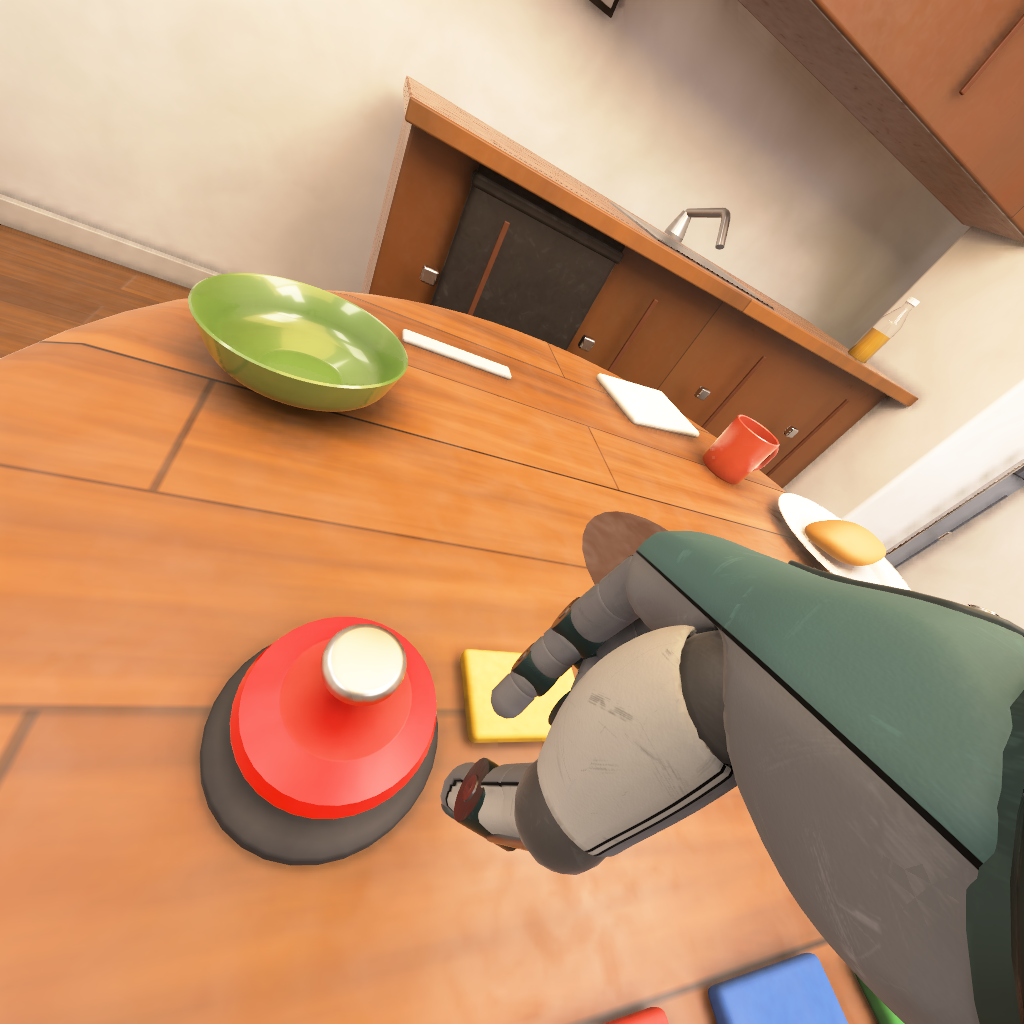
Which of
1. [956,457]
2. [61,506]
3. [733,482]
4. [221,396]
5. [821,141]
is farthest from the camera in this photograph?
[821,141]

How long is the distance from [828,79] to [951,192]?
61.6 cm

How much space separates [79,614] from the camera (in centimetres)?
22.9

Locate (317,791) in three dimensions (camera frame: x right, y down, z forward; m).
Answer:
(-0.080, 0.115, 0.187)

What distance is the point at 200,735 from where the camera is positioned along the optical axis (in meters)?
0.217

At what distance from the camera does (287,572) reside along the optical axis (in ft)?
0.970

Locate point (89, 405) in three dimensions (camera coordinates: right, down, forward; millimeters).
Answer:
(-295, -74, 316)

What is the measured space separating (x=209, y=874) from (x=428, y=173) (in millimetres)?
1265

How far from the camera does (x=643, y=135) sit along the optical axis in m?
1.674

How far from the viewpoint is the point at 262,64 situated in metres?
1.387

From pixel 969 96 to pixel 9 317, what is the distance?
103.74 inches

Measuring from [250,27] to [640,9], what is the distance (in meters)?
1.193

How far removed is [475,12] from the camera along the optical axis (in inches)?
54.51

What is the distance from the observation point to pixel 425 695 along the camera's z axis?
234 millimetres

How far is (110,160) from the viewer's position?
148.2cm

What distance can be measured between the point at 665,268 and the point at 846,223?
59.88 inches

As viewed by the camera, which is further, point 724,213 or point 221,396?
point 724,213

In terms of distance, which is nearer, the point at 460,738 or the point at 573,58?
the point at 460,738

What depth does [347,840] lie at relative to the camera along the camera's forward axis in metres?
0.206

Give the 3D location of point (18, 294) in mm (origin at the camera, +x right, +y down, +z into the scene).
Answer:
(-1467, -646, 1348)

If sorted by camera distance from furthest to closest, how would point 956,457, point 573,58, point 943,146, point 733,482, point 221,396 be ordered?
point 956,457 > point 573,58 > point 943,146 > point 733,482 > point 221,396

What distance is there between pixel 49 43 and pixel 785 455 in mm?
2793

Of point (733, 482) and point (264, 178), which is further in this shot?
point (264, 178)
